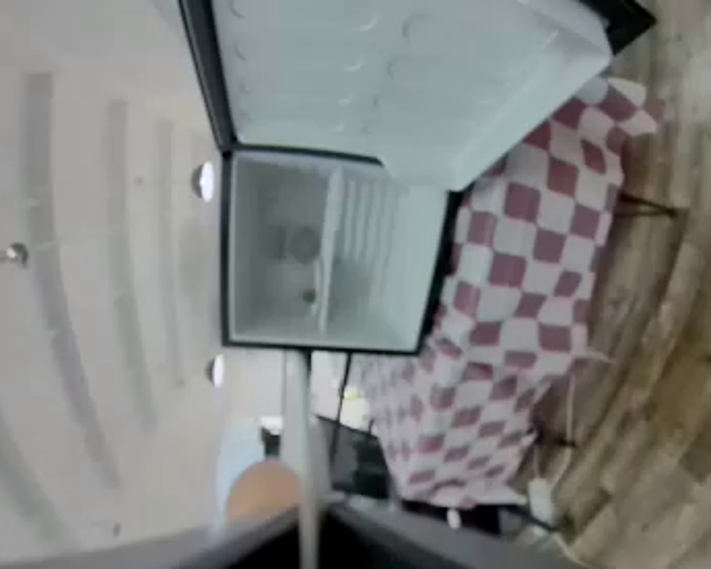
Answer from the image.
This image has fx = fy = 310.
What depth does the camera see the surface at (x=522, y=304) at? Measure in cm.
61.6
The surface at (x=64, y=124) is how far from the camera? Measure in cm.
230.8
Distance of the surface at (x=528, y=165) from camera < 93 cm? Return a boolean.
true
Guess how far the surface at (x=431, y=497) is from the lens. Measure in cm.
74.5
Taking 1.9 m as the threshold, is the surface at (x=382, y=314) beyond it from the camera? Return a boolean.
false
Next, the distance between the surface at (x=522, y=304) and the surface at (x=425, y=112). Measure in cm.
41.2
